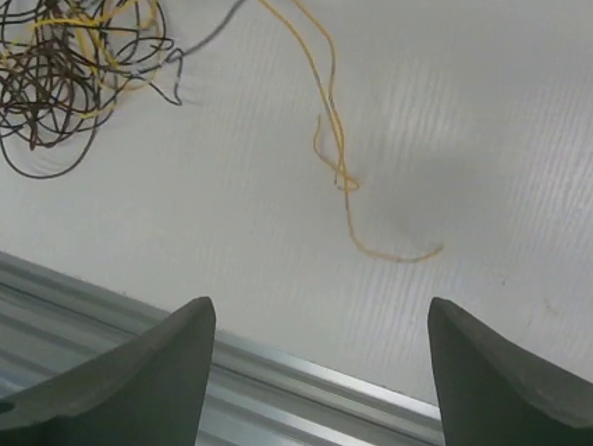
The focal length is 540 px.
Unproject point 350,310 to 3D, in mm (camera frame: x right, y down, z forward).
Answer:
(34, 54, 337)

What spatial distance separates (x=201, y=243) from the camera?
35.8 centimetres

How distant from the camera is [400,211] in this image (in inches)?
12.48

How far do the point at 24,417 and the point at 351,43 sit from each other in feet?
0.912

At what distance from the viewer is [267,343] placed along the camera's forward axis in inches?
14.07

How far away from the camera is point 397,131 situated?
30.9 cm

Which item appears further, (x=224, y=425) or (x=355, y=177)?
(x=224, y=425)

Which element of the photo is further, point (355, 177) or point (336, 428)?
point (336, 428)

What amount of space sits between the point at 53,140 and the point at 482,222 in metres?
0.284

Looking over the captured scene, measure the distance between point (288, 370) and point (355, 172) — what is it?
0.454ft

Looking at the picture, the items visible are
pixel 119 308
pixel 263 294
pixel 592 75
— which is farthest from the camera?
pixel 119 308

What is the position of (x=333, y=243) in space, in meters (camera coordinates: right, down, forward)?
(0.023, 0.012, 0.332)

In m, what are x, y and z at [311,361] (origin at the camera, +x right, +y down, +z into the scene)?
(0.010, 0.090, 0.351)

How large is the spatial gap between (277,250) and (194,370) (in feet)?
0.720

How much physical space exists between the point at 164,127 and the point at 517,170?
215 mm

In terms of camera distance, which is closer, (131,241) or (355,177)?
(355,177)

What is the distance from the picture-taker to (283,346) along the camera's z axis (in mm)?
355

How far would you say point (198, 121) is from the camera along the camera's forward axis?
0.343 metres

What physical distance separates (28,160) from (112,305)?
0.115m

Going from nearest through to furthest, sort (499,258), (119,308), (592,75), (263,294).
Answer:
1. (592,75)
2. (499,258)
3. (263,294)
4. (119,308)

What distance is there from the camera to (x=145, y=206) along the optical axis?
364 millimetres

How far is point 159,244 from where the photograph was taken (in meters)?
0.366

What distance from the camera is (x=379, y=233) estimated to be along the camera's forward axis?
0.323 metres
